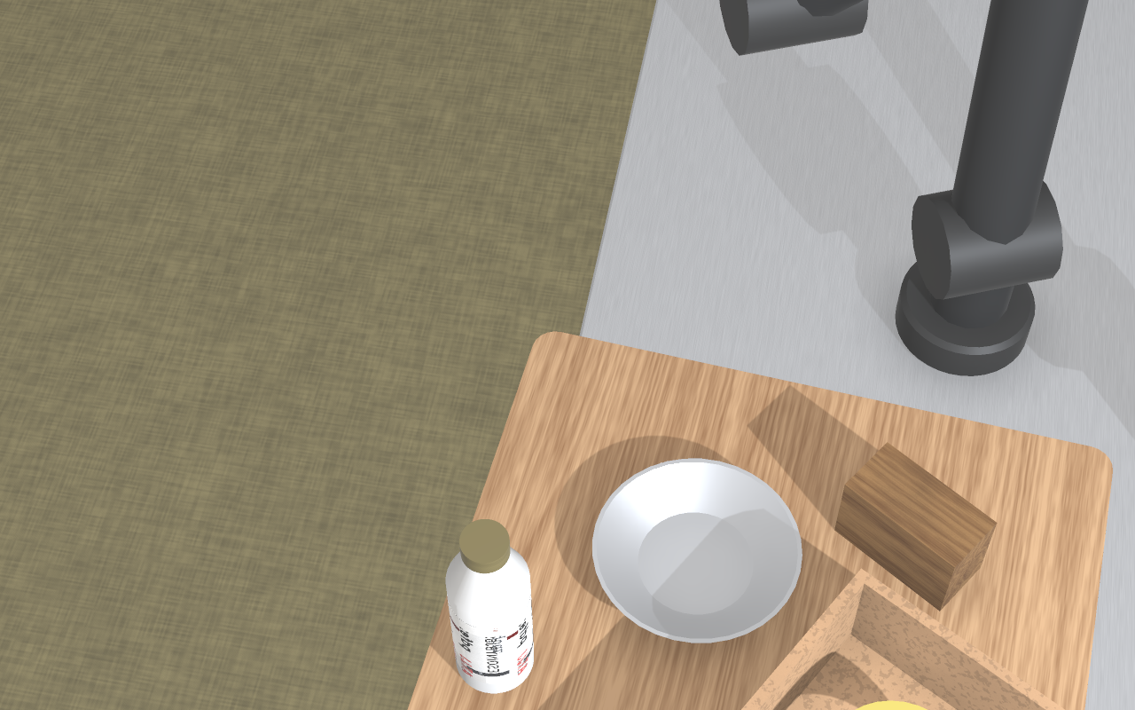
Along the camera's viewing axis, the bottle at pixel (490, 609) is 1.1 metres out.
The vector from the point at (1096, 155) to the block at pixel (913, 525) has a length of 0.4 metres.
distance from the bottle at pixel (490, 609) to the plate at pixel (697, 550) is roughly 0.2 metres
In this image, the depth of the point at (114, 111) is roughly 2.6 metres.
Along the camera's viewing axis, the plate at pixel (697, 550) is 1.3 metres out.
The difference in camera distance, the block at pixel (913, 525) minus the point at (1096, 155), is -0.3 metres.
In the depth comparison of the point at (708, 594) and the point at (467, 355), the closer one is the point at (708, 594).
